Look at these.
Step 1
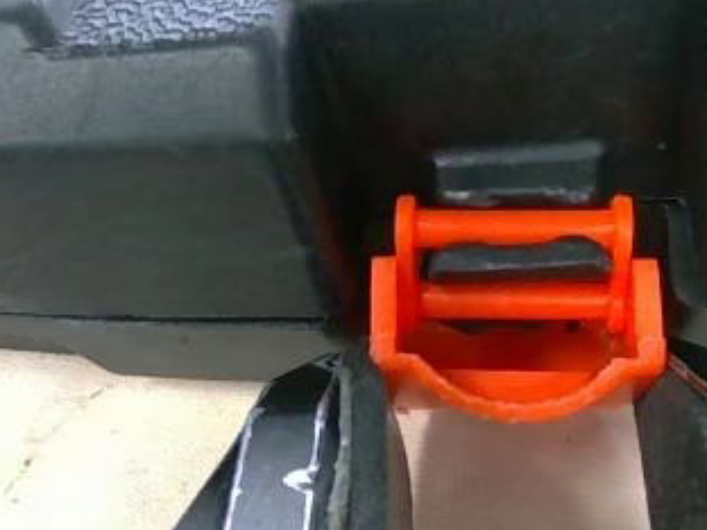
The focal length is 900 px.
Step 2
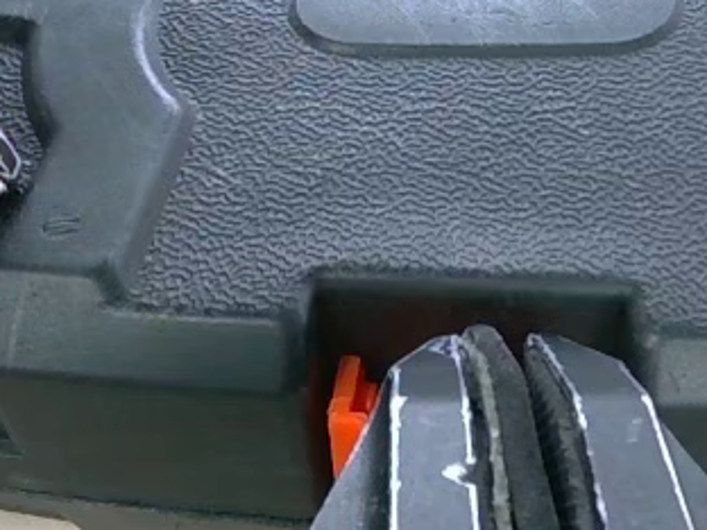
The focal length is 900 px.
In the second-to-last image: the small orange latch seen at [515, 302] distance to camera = 0.085 m
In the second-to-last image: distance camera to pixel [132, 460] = 0.113 m
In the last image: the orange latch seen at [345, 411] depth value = 0.094 m
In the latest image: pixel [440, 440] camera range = 0.071 m
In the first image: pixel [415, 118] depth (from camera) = 0.078 m
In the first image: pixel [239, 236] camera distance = 0.078 m
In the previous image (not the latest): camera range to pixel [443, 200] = 0.082 m
